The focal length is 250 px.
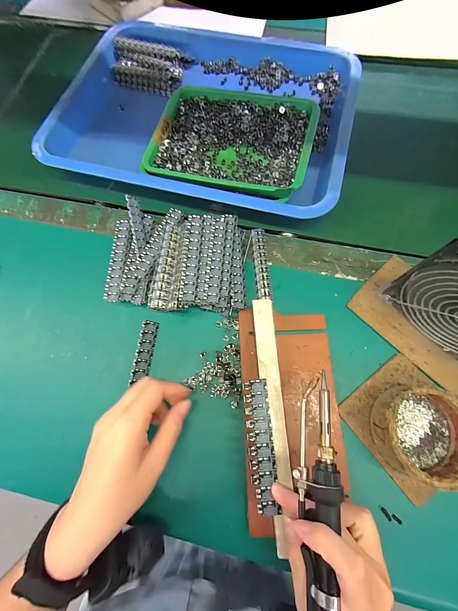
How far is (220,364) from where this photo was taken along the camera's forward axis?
0.285 m

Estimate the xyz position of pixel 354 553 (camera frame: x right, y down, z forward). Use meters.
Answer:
(0.078, 0.154, 0.157)

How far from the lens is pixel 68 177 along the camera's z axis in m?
0.391

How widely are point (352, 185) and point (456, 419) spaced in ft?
1.027

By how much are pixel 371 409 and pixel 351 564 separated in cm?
14.3

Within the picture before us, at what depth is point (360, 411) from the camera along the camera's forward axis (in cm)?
26.9

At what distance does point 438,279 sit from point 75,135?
0.516 meters

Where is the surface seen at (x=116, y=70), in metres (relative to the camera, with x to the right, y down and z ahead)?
(-0.195, -0.407, 0.438)

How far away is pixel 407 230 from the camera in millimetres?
349

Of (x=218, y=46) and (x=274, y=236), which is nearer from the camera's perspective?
(x=274, y=236)

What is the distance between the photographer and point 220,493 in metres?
0.261

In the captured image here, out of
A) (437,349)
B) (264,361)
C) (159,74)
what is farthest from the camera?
(159,74)

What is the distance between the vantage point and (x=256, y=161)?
0.346 m

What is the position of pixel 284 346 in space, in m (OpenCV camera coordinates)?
(0.063, 0.046, 0.289)

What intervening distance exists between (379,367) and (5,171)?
0.603 m

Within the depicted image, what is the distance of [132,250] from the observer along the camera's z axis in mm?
310

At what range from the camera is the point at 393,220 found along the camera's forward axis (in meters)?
0.354

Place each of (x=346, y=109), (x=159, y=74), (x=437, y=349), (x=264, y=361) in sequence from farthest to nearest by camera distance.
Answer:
(x=159, y=74) → (x=346, y=109) → (x=437, y=349) → (x=264, y=361)

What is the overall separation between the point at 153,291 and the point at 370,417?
27.0cm

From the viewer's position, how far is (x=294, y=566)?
0.613 feet

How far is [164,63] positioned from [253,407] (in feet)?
1.831

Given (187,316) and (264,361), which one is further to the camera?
(187,316)
